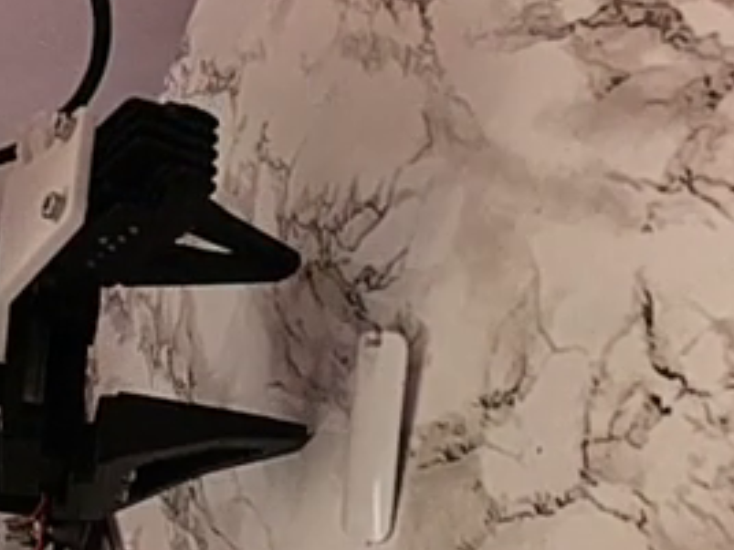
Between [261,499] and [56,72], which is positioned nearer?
[261,499]

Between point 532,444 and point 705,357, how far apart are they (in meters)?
0.053

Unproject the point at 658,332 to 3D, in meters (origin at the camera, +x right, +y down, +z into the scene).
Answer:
(0.061, 0.012, 0.192)

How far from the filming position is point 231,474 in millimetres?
364

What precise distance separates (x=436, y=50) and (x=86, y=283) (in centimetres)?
13.7

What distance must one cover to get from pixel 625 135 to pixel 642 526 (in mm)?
93

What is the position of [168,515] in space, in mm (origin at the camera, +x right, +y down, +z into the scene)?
(-92, 109, 416)

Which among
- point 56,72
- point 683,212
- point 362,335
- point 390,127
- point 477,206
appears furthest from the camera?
point 56,72

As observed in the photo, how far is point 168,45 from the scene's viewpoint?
69.2cm

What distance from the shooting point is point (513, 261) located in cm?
24.3

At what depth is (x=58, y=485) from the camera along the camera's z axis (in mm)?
279

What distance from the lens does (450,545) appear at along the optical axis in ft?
0.764

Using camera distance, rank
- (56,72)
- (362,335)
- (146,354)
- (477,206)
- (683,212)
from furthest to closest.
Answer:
1. (56,72)
2. (146,354)
3. (362,335)
4. (477,206)
5. (683,212)

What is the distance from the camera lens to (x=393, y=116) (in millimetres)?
327

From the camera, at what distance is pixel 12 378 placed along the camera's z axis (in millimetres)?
261

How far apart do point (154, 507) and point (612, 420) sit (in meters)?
0.298

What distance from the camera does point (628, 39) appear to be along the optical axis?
0.227 m

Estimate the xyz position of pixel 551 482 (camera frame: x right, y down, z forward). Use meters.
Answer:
(0.042, 0.047, 0.208)

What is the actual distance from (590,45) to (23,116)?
1.792 feet

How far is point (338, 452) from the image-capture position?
295mm

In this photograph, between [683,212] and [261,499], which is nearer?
[683,212]

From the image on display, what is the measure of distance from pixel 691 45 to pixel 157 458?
188 millimetres
